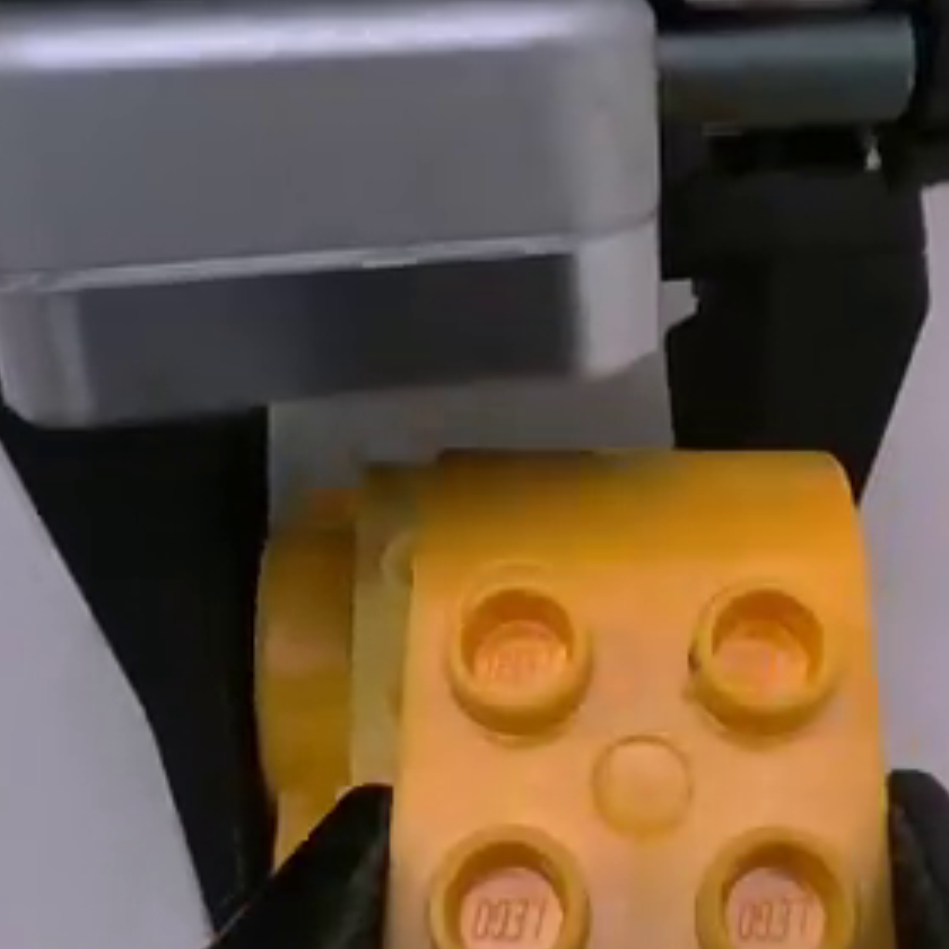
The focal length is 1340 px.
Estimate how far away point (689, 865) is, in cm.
8.3
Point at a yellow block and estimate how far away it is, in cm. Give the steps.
Position in the image: (638, 903)
Edges: (394, 810), (882, 810)
Size in the image = 882 - 394 = 488 px
True size ≈ 3.1 cm
Depth = focal length * true size / size in the image = 1340 * 3.1 / 488 = 8.5 cm
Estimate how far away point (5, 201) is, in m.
0.083
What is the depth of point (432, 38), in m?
0.080
